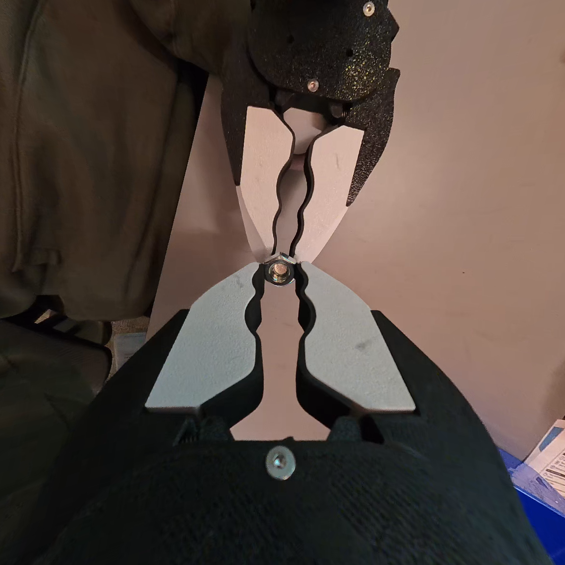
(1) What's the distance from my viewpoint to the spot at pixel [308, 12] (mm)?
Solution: Approximately 126 mm.
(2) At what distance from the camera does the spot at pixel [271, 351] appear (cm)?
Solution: Approximately 32.8 cm.
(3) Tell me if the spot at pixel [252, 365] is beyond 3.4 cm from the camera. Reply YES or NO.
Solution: YES.
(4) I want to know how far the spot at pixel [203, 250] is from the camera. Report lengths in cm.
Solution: Approximately 28.3 cm.
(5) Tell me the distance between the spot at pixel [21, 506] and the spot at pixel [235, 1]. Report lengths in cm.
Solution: Approximately 31.6 cm.
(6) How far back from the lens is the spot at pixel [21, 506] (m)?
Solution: Approximately 0.128 m.
